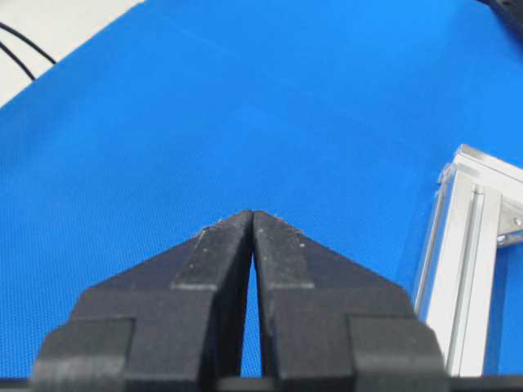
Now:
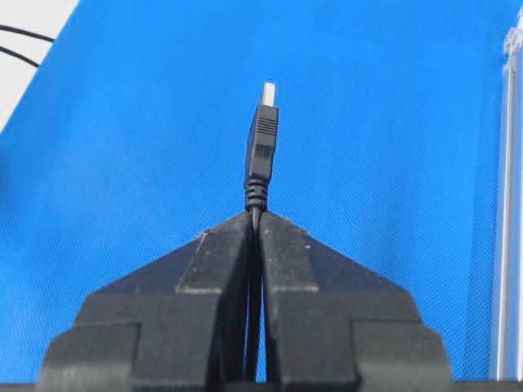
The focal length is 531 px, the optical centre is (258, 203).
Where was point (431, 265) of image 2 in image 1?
hidden
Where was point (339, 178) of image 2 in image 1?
hidden
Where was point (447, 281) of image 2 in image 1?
hidden
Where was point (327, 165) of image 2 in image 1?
hidden
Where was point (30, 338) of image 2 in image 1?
out of view
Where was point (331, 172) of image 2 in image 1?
hidden
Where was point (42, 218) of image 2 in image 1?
out of view
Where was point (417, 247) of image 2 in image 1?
hidden
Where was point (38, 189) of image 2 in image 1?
out of view
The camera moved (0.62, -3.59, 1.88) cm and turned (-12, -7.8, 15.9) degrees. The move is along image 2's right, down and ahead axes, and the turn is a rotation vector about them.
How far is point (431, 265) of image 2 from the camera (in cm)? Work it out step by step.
Match in image 1: hidden, so can't triangulate
Depth by eye ≈ 23.2 cm
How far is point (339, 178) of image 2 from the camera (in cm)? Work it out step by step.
Match in image 1: hidden, so can't triangulate
Depth by eye ≈ 25.4 cm
